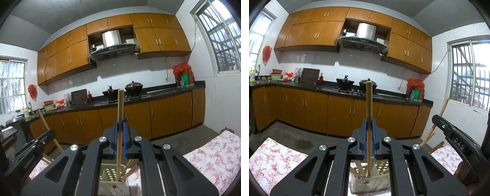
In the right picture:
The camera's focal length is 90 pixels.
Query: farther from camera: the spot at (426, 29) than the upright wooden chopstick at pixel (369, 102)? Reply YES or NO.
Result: YES
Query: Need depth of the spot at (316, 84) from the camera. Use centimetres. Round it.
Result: 160 centimetres
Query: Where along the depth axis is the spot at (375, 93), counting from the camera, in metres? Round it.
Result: 1.82 metres
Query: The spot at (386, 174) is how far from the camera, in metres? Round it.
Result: 0.16 metres
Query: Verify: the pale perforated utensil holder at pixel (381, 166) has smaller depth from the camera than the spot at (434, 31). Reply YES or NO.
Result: YES
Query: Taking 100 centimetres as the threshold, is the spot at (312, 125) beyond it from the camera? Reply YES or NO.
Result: YES
